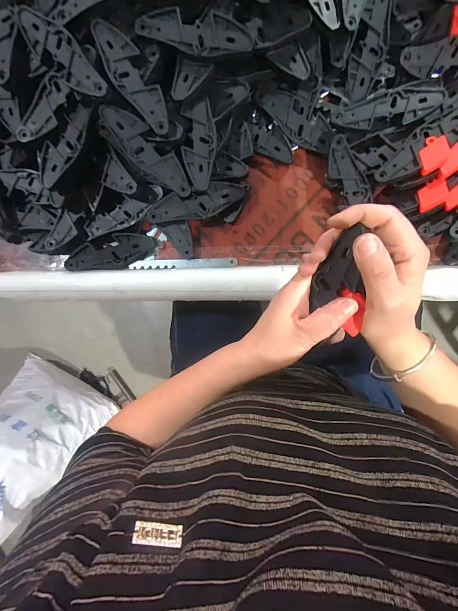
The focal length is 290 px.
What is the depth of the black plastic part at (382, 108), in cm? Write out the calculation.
Edges: (331, 122), (446, 91)
Actual size ~ 14.3 cm
Size in the image = sqrt((446 - 331)**2 + (122 - 91)**2) = 119 px
Depth = focal length * actual size / size in the image = 290 * 14.3 / 119 = 34.8 cm
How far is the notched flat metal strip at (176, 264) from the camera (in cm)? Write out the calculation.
Edges: (132, 264), (238, 263)
Actual size ~ 14.5 cm
Size in the image = sqrt((238 - 132)**2 + (264 - 263)**2) = 106 px
Depth = focal length * actual size / size in the image = 290 * 14.5 / 106 = 39.7 cm
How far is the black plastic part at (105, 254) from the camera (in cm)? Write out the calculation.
Edges: (67, 258), (157, 246)
Actual size ~ 12.4 cm
Size in the image = sqrt((157 - 67)**2 + (258 - 246)**2) = 91 px
Depth = focal length * actual size / size in the image = 290 * 12.4 / 91 = 39.5 cm
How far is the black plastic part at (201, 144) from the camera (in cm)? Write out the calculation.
Edges: (207, 98), (193, 187)
Actual size ~ 11.1 cm
Size in the image = sqrt((207 - 193)**2 + (187 - 98)**2) = 90 px
Depth = focal length * actual size / size in the image = 290 * 11.1 / 90 = 35.8 cm
